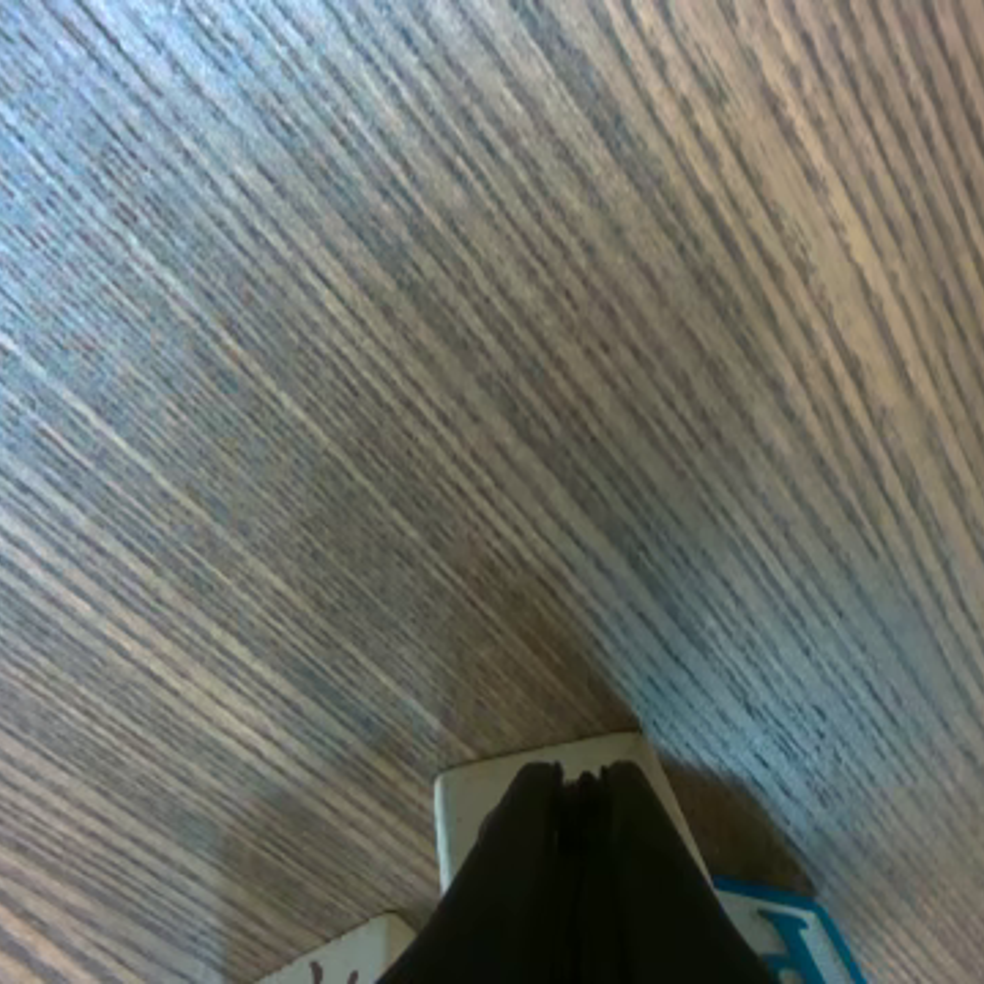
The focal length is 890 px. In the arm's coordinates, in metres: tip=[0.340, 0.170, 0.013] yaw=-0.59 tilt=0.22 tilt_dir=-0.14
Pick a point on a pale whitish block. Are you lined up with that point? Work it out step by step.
Pale whitish block: at (474, 783)
Spot straight below the gripper: (545, 681)
Error right in the image: about -0.010 m
Error up in the image: about -0.013 m
Image right, in the arm's axes = (cos(yaw), sin(yaw)) = (cos(-0.59), sin(-0.59)) = (0.831, -0.556)
Image up, in the arm's axes = (-sin(yaw), cos(yaw)) = (0.556, 0.831)
Move = error right * image right + error up * image up = -0.010 * (0.831, -0.556) + (-0.013) * (0.556, 0.831) = (-0.016, -0.005) m
New position = tip + move = (0.340, 0.170) + (-0.016, -0.005) = (0.324, 0.165) m
Length of the move = sqrt((-0.016)^2 + (-0.005)^2) = 0.017 m
Lined up (within 0.02 m)? 0.017 < 0.02, so yes
